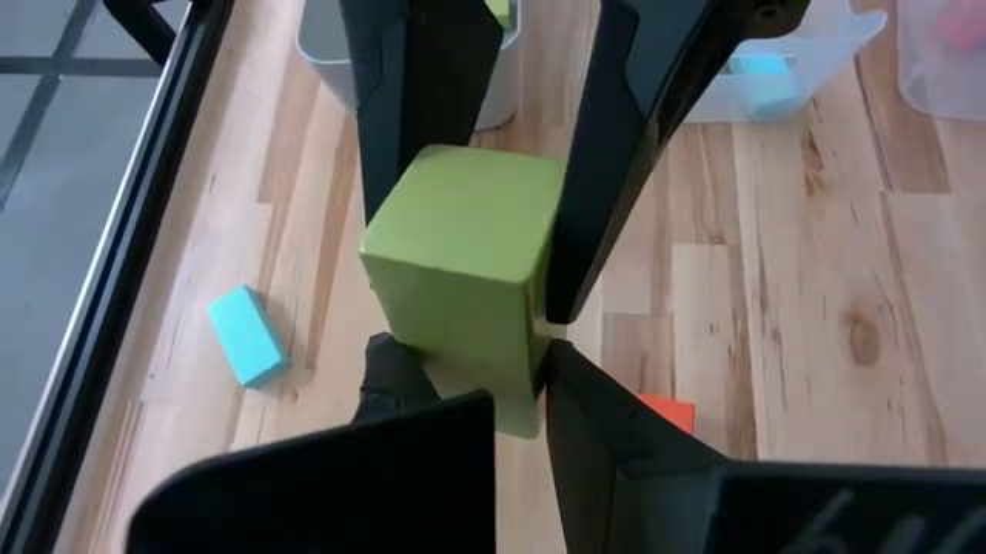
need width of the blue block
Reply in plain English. That'd be about 33 mm.
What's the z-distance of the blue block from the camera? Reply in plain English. The blue block sits about 309 mm away.
